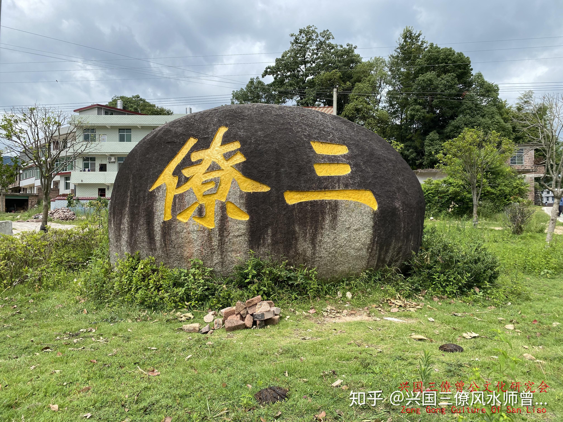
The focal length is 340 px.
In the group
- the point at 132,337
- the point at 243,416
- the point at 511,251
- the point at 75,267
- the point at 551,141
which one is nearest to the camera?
the point at 243,416

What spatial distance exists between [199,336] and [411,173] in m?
4.76

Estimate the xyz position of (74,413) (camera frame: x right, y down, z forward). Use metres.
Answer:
(-1.61, 1.58, 2.68)

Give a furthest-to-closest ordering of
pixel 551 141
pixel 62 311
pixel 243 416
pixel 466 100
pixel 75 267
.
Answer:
pixel 466 100
pixel 551 141
pixel 75 267
pixel 62 311
pixel 243 416

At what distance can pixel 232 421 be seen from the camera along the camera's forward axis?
256 cm

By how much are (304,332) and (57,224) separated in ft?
68.3

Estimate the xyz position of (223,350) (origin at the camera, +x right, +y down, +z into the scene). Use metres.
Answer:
(-0.64, 1.53, 3.79)

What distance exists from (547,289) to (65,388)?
7.75 meters

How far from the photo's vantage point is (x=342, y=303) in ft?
17.5

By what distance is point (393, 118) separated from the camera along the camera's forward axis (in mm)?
31562

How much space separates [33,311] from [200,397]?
3.87 metres

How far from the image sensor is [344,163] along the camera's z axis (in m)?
5.79

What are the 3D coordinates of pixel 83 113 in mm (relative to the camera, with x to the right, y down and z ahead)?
(-17989, -8839, 31266)

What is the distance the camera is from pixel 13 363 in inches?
138

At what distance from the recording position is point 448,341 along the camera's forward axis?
4082mm

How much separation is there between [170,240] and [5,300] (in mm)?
2922

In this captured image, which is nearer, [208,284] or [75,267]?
[208,284]

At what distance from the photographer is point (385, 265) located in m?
5.88

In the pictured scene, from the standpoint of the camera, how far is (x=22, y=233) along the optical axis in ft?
23.1

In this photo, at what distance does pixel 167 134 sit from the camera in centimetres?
590

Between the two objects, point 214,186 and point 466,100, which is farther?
point 466,100

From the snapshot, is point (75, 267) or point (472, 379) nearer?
point (472, 379)

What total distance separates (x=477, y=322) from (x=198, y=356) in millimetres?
3697
